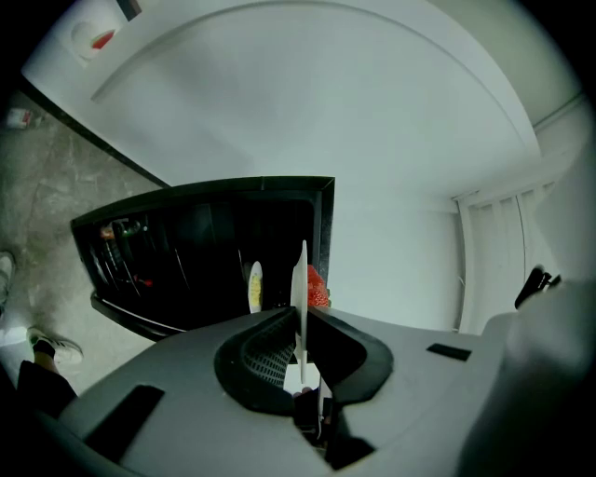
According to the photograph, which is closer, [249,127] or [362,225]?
[249,127]

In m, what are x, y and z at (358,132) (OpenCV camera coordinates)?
(0.259, -0.449, 0.492)

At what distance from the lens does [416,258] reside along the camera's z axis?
3.278 feet

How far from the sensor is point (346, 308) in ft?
3.205

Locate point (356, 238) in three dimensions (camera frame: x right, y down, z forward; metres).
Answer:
(0.434, 0.011, 1.011)

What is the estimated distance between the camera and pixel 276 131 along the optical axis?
0.481 m

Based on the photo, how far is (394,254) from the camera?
1.005 m

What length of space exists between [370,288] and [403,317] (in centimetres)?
46.2

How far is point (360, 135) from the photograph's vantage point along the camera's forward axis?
50.6 cm

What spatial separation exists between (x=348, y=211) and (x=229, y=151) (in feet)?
2.823

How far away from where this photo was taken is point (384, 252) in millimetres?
1006

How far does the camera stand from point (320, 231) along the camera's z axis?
0.226 metres

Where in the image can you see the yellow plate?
(255, 287)

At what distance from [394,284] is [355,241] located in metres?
0.502

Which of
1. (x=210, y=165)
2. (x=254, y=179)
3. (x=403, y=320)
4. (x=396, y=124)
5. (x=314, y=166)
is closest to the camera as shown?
(x=254, y=179)

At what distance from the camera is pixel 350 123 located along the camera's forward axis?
0.450 meters

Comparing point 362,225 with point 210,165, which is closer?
point 210,165

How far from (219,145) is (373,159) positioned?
0.763 meters
